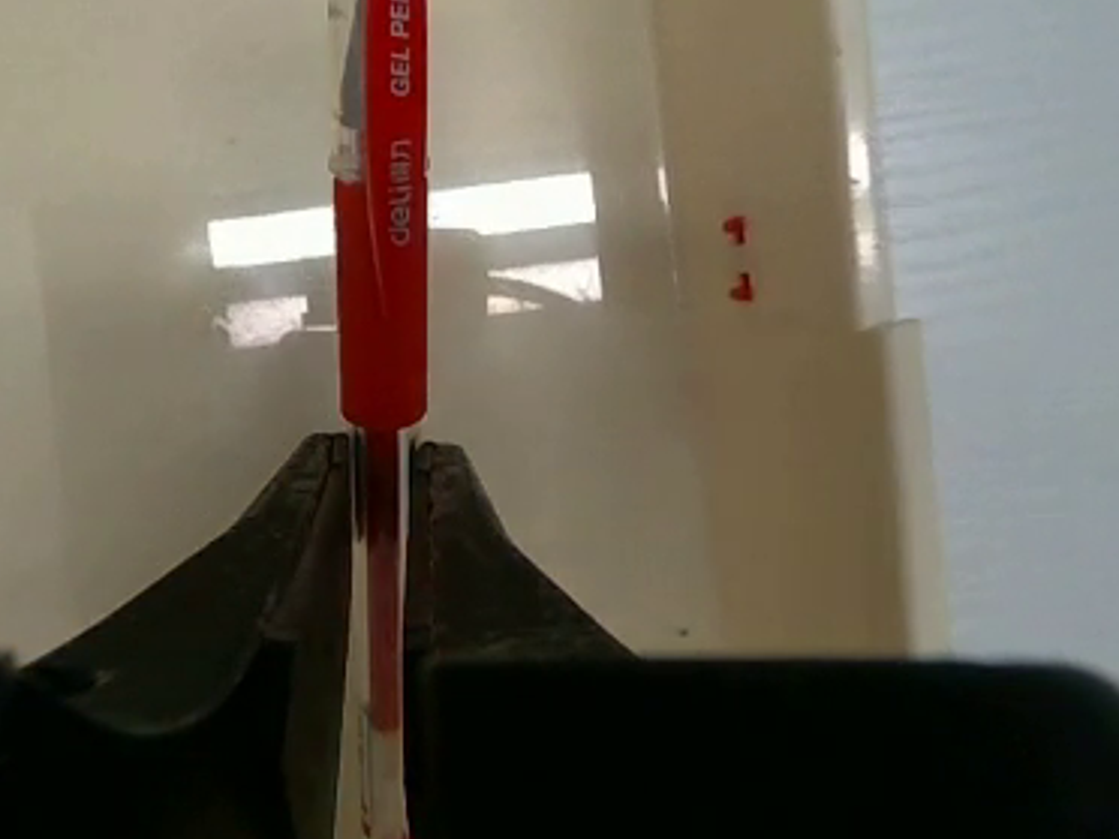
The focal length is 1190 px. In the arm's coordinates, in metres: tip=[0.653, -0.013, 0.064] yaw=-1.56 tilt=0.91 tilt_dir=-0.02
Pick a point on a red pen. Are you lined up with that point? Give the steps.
Red pen: at (380, 212)
Spot straight below the gripper: (386, 468)
Offset right in the image ~ -0.001 m
Offset up in the image ~ 0.029 m
Image right, in the arm's axes = (cos(yaw), sin(yaw)) = (cos(-1.56), sin(-1.56)) = (0.011, -1.000)
Image up, in the arm's axes = (-sin(yaw), cos(yaw)) = (1.000, 0.011)
Move = offset right * image right + offset up * image up = -0.001 * (0.011, -1.000) + 0.029 * (1.000, 0.011) = (0.029, 0.001) m
Goal = tip + move = (0.653, -0.013) + (0.029, 0.001) = (0.682, -0.012) m
Length of the move = sqrt(0.029**2 + 0.001**2) = 0.029 m
Lined up (within 0.02 m)? 0.029 >= 0.02, so no
